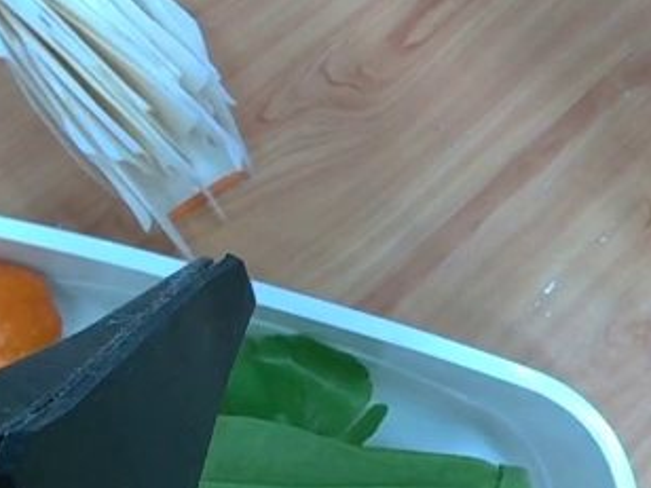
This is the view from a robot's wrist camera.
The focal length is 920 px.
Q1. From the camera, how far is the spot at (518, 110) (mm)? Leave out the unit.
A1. 475

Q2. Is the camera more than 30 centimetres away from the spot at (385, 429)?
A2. yes

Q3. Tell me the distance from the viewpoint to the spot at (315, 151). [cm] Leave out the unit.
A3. 47.2

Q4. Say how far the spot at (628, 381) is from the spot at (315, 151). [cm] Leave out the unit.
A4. 19.6

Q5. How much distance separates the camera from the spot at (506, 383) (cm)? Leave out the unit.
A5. 37.1

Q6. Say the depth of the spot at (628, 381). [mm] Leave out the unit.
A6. 448

